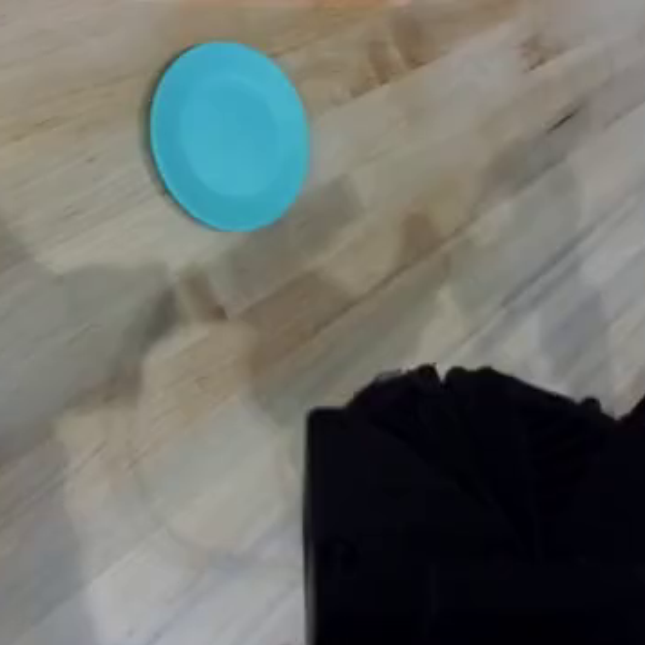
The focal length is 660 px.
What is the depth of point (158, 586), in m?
0.420
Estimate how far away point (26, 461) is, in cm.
36.4
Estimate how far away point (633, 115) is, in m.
0.698
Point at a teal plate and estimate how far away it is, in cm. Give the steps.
Position in the image: (229, 116)
Endpoints: (230, 44), (230, 231)
Apparent size = 231 − 44 = 187 px
Real size ≈ 11.4 cm
Depth = focal length × real size / apparent size = 660 × 11.4 / 187 = 40.2 cm
